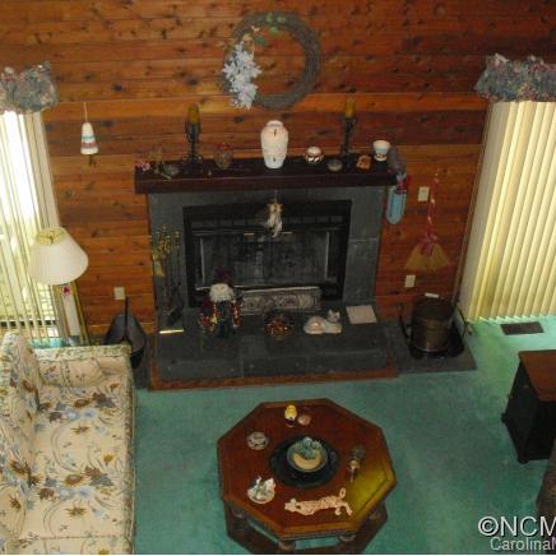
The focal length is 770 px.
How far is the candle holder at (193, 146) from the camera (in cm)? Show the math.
Edges: (193, 121), (194, 170)
True size ≈ 31.2 cm
Size in the image = √((194 − 193)² + (170 − 121)²) = 49 px
Distance from the camera = focal length × true size / size in the image = 770 × 31.2 / 49 = 490.3 cm
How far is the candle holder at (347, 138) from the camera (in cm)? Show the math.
Edges: (349, 116), (345, 162)
True size ≈ 29.7 cm
Size in the image = √((349 − 345)² + (162 − 116)²) = 46 px
Distance from the camera = focal length × true size / size in the image = 770 × 29.7 / 46 = 497.2 cm
